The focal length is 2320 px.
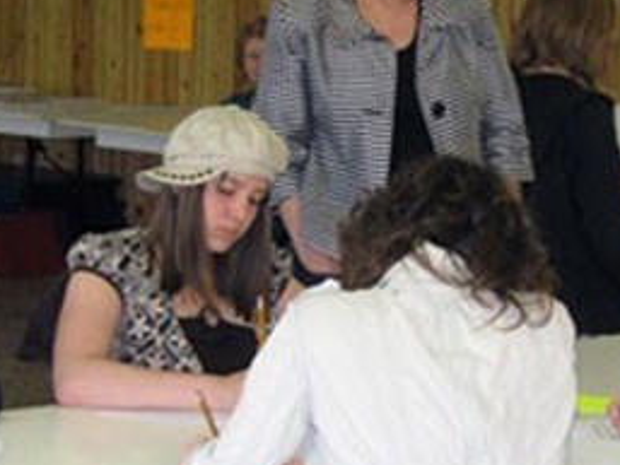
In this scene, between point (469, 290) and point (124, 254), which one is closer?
point (469, 290)

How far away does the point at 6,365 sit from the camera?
26.5ft

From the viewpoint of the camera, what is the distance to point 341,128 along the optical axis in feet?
14.7

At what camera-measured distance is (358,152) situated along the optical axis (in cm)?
448

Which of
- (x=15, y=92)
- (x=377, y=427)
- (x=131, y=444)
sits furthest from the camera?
(x=15, y=92)

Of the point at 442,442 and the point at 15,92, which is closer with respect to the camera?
the point at 442,442

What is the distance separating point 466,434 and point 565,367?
20 cm

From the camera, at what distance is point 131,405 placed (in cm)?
357

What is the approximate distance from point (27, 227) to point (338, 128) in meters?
5.90

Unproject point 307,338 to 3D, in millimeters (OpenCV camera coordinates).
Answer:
(-3, 126, 2749)

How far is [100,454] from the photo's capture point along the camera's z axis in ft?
10.8

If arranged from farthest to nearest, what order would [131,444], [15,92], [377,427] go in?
[15,92], [131,444], [377,427]

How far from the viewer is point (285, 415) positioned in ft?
9.09

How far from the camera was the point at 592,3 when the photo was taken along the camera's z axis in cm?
493

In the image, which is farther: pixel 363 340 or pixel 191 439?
pixel 191 439

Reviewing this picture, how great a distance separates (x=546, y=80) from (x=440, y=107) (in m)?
0.48

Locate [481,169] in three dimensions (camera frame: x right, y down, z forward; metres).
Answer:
(0.21, -0.08, 2.89)

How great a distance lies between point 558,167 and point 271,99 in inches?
27.3

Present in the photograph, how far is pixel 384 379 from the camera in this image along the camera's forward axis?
2750mm

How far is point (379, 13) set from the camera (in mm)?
4490

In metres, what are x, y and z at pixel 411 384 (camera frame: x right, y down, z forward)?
(0.12, 0.18, 2.75)

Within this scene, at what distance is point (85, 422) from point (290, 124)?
115 centimetres

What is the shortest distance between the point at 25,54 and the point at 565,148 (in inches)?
275
